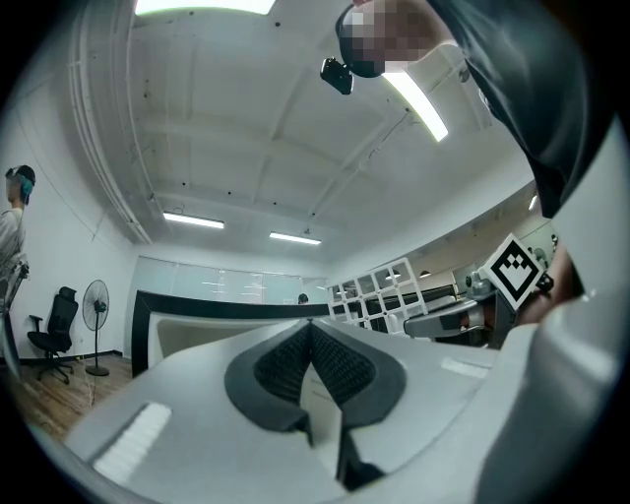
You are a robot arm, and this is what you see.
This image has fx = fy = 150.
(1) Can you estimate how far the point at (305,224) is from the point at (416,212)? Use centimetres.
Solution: 317.6 centimetres
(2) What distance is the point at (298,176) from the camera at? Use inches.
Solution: 121.4 inches
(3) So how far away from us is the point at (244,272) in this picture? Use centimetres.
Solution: 408.4 centimetres
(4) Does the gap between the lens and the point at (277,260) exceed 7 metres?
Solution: no
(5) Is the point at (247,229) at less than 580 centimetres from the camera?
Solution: yes
